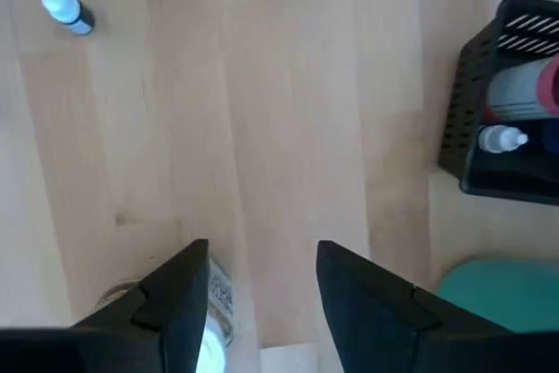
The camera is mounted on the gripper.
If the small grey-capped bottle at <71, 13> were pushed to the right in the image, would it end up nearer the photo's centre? Yes
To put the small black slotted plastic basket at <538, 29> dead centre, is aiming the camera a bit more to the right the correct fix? Yes
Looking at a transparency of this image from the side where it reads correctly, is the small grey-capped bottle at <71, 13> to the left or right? Left
